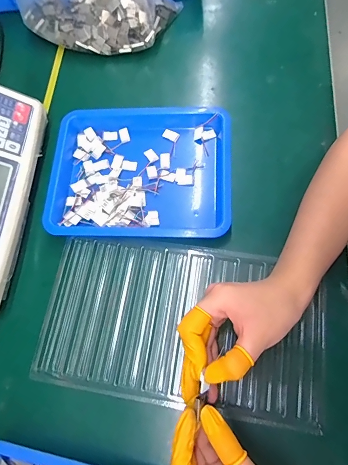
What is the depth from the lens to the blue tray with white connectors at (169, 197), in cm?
41.4
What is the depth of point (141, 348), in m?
0.350
